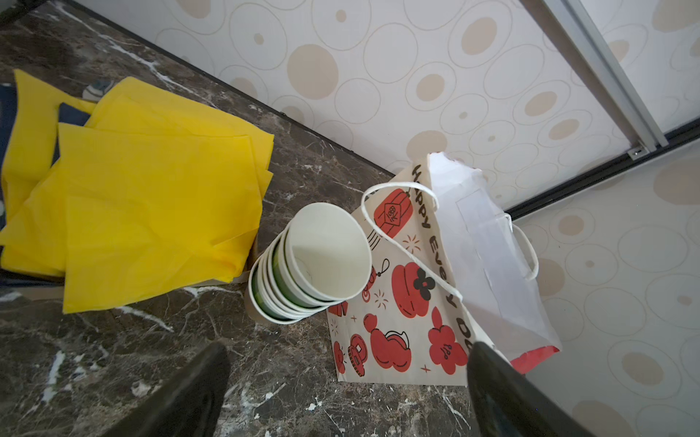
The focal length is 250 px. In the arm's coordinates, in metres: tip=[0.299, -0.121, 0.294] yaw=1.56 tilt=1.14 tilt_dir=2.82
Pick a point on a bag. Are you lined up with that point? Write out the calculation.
Bag: pixel (407, 330)
Going straight down, the gripper lands at: (216, 379)
Error right in the image ≈ 0.158 m
Error up in the image ≈ 0.042 m
Image right, in the arm's axes = (cos(yaw), sin(yaw)) = (cos(1.56), sin(1.56)) = (0.011, 1.000)
Image up, in the arm's axes = (-sin(yaw), cos(yaw)) = (-1.000, 0.011)
Move = error right × image right + error up × image up = 0.158 × (0.011, 1.000) + 0.042 × (-1.000, 0.011) = (-0.040, 0.158) m
Goal = tip + move = (0.299, -0.121) + (-0.040, 0.158) = (0.259, 0.037) m
Length of the move = √((-0.040)² + 0.158²) = 0.163 m
Lined up (within 0.02 m)? 0.163 ≥ 0.02, so no
